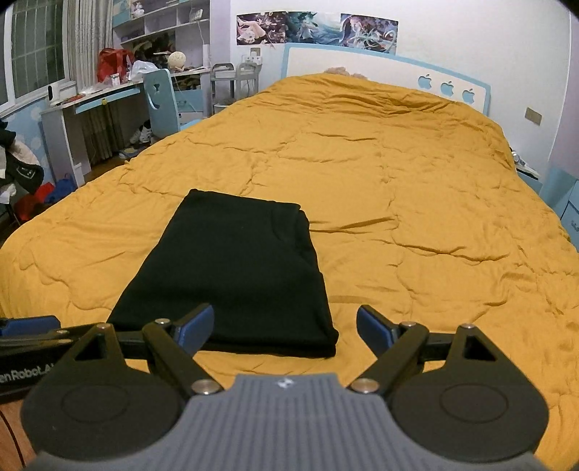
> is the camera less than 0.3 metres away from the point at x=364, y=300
no
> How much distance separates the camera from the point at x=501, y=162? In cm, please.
107.7
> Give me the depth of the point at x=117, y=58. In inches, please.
71.7
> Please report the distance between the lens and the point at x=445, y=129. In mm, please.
1274
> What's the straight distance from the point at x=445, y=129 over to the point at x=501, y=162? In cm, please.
38.0
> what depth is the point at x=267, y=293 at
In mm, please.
353
